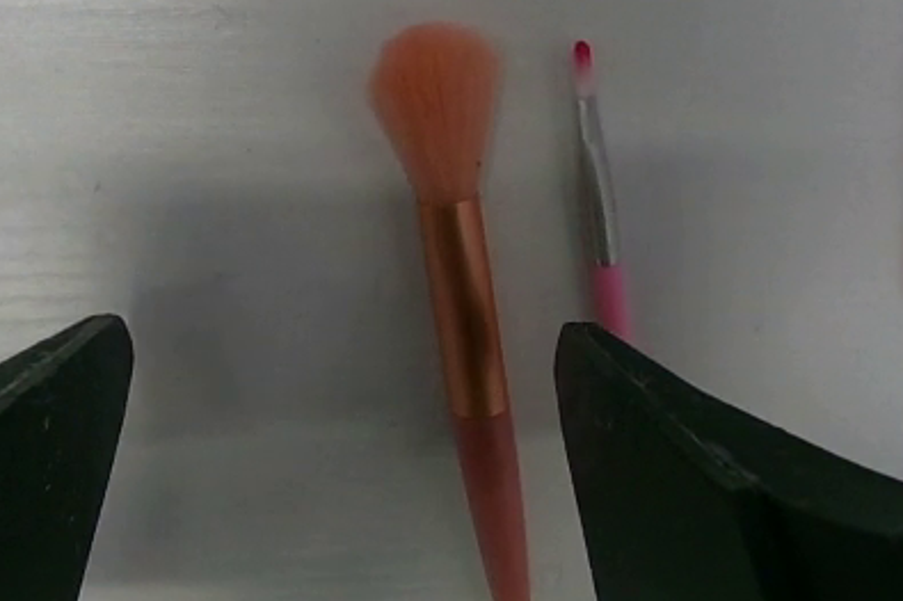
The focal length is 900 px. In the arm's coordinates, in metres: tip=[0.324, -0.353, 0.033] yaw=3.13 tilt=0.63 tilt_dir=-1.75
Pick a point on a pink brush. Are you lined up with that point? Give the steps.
Pink brush: at (600, 211)
Where the gripper would land, going straight down: (338, 317)
Error right in the image ≈ 0.045 m
Error up in the image ≈ 0.019 m
Image right, in the arm's axes = (cos(yaw), sin(yaw)) = (cos(3.13), sin(3.13)) = (-1.000, 0.012)
Image up, in the arm's axes = (-sin(yaw), cos(yaw)) = (-0.012, -1.000)
Move = error right · image right + error up · image up = 0.045 · (-1.000, 0.012) + 0.019 · (-0.012, -1.000) = (-0.045, -0.018) m
New position = tip + move = (0.324, -0.353) + (-0.045, -0.018) = (0.279, -0.371) m
Distance to move = √((-0.045)² + (-0.018)²) = 0.048 m
Lined up (within 0.02 m)? 0.048 ≥ 0.02, so no
